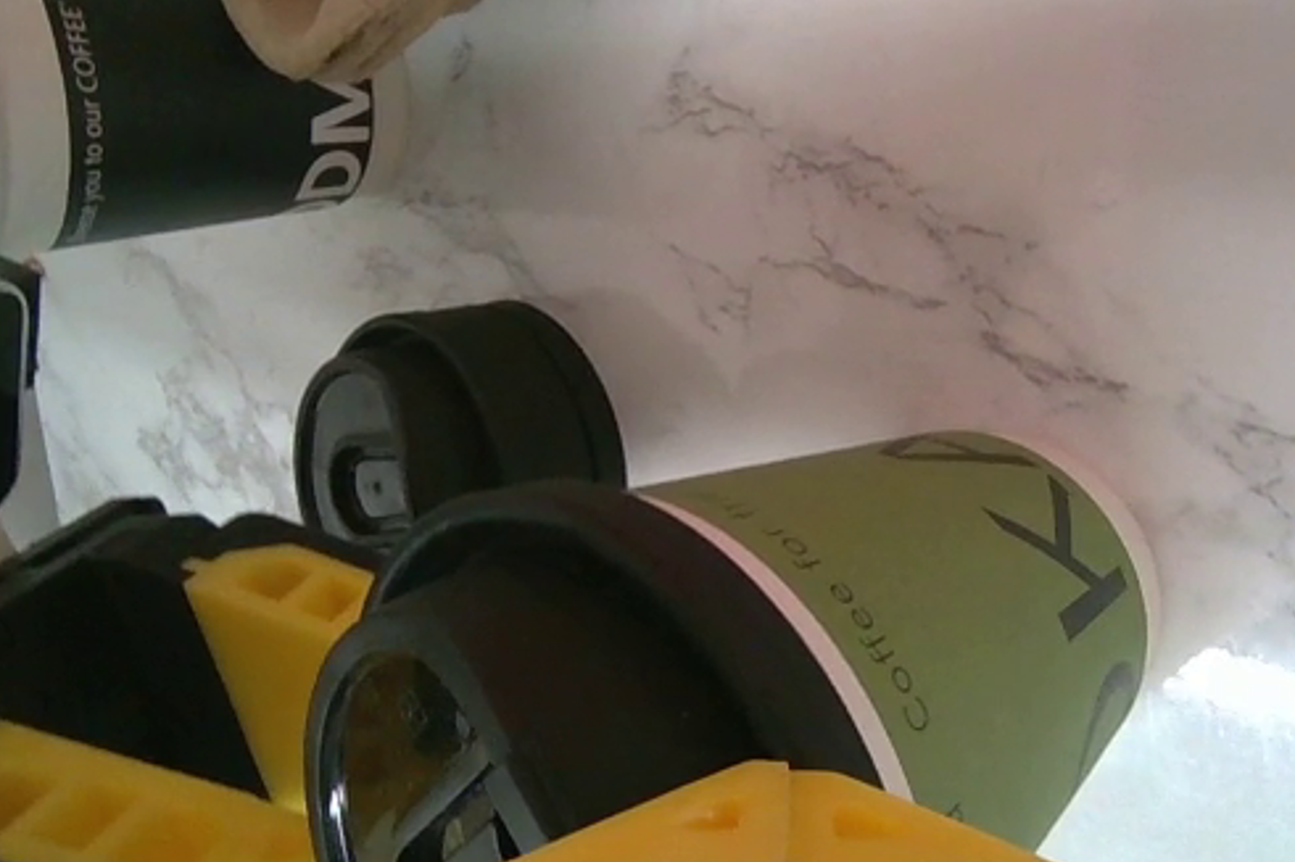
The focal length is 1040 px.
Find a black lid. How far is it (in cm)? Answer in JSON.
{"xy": [433, 409], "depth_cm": 24.7}
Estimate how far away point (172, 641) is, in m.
0.184
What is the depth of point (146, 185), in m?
0.254
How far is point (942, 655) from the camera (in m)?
0.120
